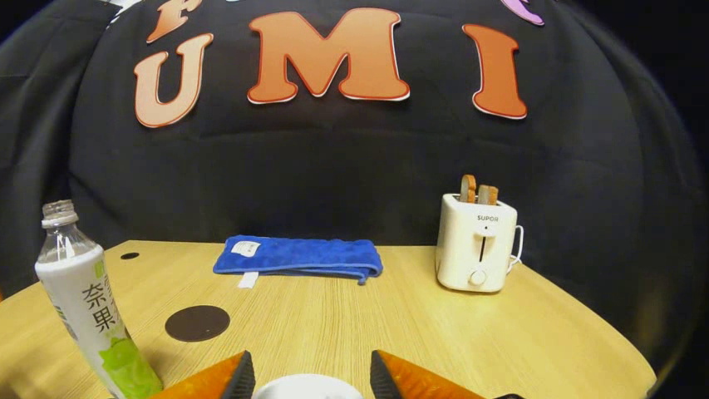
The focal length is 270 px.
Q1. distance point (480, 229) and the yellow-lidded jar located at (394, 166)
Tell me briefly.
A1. I can't answer that: there isn't a yellow-lidded jar in the photo.

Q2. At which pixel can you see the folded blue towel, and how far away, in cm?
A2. (297, 255), 54.6 centimetres

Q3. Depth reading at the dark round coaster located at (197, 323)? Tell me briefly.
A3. I'd estimate 28.9 centimetres.

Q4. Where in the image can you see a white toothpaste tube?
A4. There isn't a white toothpaste tube in this view.

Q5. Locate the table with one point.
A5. (521, 332)

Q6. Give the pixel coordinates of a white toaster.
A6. (477, 242)

